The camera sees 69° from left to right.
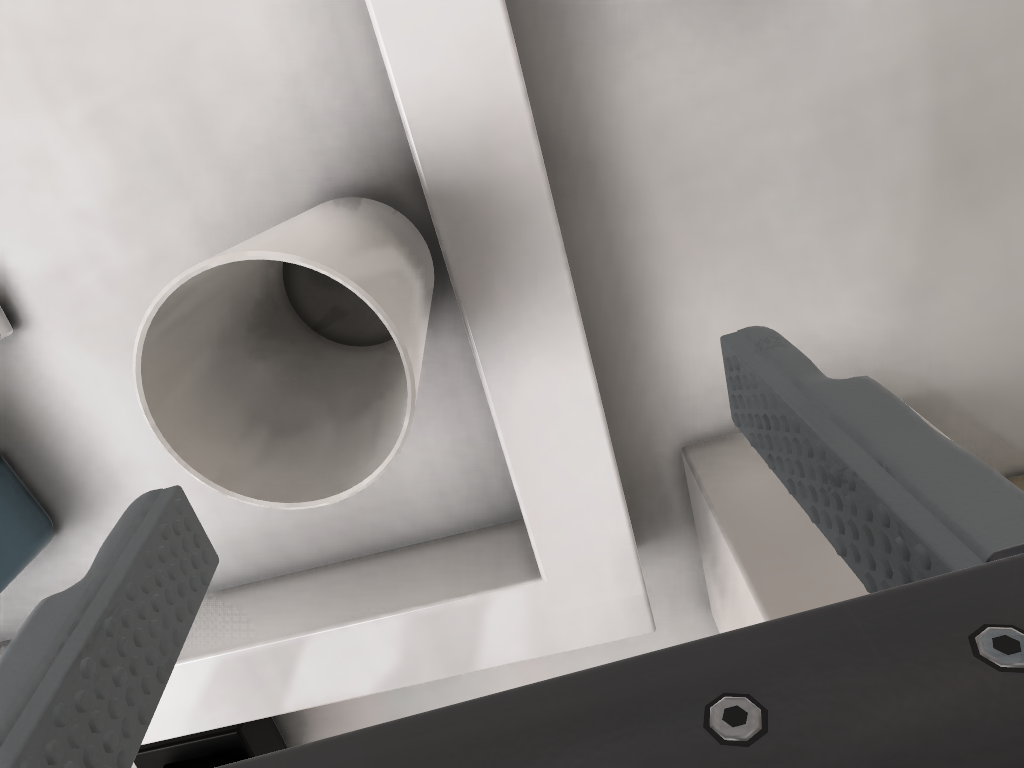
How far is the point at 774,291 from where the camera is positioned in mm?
316

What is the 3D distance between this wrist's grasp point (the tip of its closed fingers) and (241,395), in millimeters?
109

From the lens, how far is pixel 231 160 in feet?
0.919

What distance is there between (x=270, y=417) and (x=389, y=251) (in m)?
0.064

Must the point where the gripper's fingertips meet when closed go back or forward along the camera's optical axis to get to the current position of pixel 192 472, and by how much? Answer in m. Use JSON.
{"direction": "forward", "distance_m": 0.043}

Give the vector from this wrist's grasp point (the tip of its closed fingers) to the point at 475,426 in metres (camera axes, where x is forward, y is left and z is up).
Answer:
(0.172, 0.006, -0.005)

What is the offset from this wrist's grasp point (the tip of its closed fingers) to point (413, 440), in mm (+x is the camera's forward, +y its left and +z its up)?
(174, 33, -11)

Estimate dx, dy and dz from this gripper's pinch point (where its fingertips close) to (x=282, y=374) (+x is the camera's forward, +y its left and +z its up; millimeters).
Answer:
(106, 69, 17)

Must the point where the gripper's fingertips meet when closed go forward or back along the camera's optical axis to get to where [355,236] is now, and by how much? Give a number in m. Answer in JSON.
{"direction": "forward", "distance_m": 0.063}

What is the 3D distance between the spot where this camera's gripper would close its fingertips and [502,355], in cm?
11.2

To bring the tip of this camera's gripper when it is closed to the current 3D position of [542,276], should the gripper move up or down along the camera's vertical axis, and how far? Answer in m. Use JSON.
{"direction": "up", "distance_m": 0.050}

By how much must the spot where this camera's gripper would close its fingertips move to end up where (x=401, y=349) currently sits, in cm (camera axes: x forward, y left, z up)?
(3.0, 1.7, 2.2)

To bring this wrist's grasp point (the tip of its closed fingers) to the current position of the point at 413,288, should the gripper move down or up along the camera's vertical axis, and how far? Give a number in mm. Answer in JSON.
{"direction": "up", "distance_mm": 42}

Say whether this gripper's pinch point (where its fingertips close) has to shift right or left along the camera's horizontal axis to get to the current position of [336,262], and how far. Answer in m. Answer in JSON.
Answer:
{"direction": "left", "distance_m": 0.032}

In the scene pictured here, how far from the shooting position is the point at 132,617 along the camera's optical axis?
0.394 ft

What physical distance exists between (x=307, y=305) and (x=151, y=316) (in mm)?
116

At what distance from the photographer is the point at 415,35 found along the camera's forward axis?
22.2 cm

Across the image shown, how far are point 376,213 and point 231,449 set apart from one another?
9.8 centimetres

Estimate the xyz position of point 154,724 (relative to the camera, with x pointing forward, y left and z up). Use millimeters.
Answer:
(324, 156, -149)

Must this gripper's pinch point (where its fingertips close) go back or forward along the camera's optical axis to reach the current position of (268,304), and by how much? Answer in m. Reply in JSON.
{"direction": "forward", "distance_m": 0.120}
